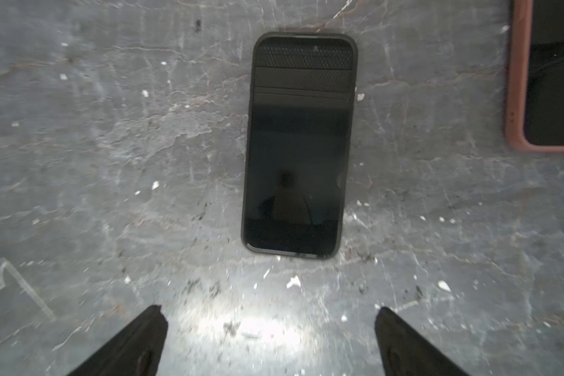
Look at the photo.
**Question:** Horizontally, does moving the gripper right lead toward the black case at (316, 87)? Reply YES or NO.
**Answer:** YES

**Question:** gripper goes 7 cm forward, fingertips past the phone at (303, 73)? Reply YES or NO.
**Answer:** NO

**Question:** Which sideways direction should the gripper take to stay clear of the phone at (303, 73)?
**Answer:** left

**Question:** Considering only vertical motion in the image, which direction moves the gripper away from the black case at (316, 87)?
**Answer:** down

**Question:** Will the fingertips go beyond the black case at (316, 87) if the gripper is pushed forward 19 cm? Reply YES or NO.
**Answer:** YES

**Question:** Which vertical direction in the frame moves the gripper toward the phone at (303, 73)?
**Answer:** up

